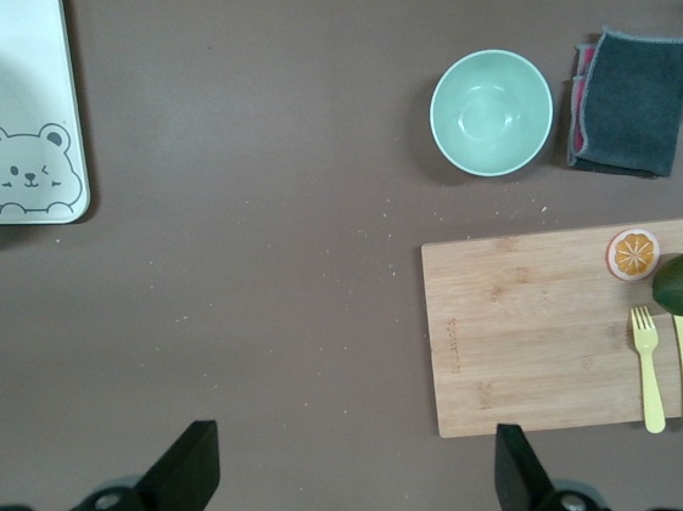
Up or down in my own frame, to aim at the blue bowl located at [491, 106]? up
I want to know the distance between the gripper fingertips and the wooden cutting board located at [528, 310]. 0.409 meters
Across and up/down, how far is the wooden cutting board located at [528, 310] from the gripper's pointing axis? 0.170 meters to the right / 0.038 meters down
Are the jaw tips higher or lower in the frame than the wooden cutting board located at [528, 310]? lower
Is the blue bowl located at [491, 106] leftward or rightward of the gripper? right
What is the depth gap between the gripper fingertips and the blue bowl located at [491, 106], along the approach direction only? 0.356 meters
